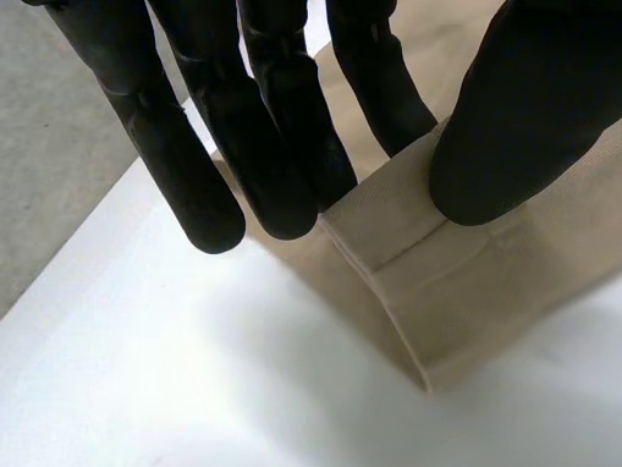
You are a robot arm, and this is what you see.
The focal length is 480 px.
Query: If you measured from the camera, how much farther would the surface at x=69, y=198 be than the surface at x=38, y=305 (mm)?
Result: 92 millimeters
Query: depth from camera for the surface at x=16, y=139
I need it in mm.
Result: 499 millimeters
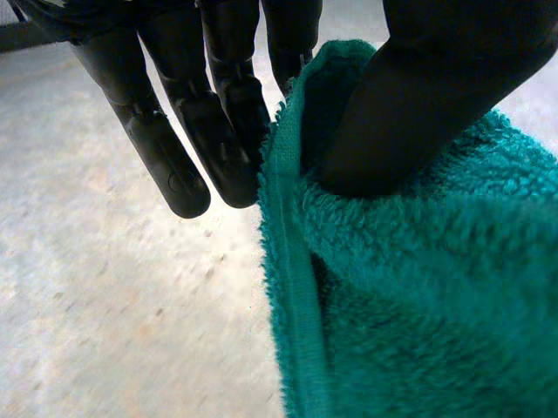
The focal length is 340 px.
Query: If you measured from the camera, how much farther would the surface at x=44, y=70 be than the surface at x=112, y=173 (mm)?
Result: 242 millimeters
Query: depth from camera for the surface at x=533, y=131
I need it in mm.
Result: 877 millimeters
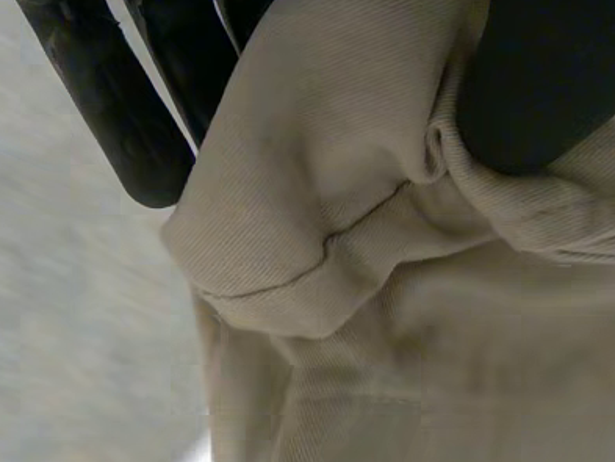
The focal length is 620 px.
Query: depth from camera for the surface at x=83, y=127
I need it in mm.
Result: 498 millimeters
